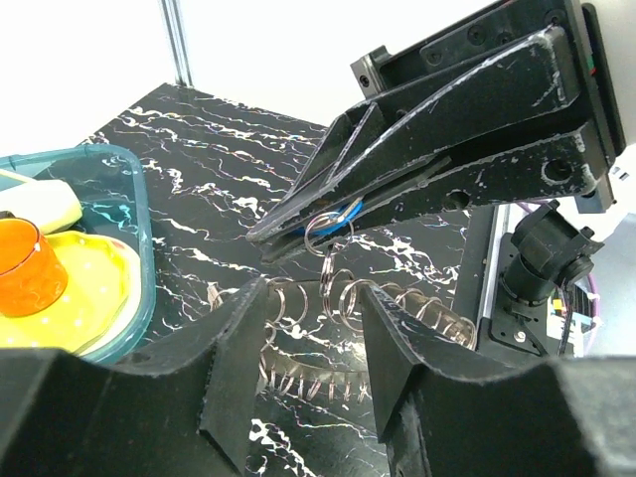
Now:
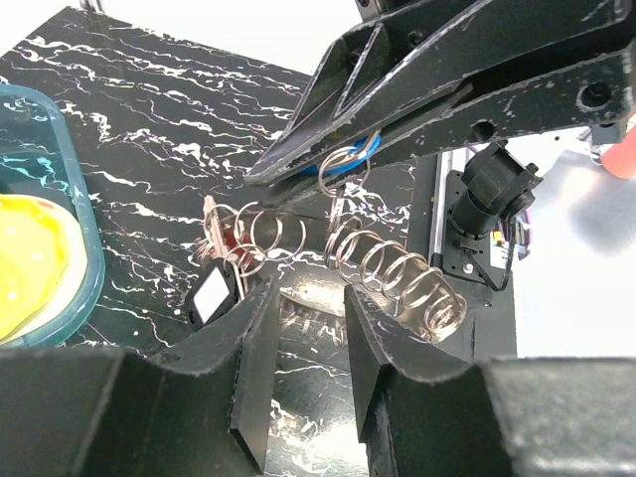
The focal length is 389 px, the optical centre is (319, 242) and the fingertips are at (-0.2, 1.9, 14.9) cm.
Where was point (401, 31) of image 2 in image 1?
[392, 108]
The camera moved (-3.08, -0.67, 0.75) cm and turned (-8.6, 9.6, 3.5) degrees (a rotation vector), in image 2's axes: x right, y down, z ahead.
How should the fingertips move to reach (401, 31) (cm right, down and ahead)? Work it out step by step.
In image 1: (392, 108)
Lens distortion: small
Corrected for the turn = (392, 108) rotated by (8.6, -9.6, -3.5) degrees = (318, 39)
Shift in x = 318 - 401 = -83 px
Pixels from centre = 318 - 319 = -1 px
Depth = (focal length × move right - pixels from centre × move ahead) / shift = (389 × (-3.08) - (-1) × 0.75) / (-83) = (-1198.12 - (-0.75)) / (-83) = -1197.37 / (-83) = 14.4 cm
Right of the camera = (x - centre x) × depth / focal length = (401 - 319) × 14.4 / 389 = 3.0 cm
Down from the camera = (y - centre y) × depth / focal length = (31 - 242) × 14.4 / 389 = -7.8 cm
Offset = (right, down, depth) - fingertips = (3.0, -7.8, 14.4) - (-0.2, 1.9, 14.9) = (3.2, -9.7, -0.5) cm
If I closed now, would that point be between the fingertips? no
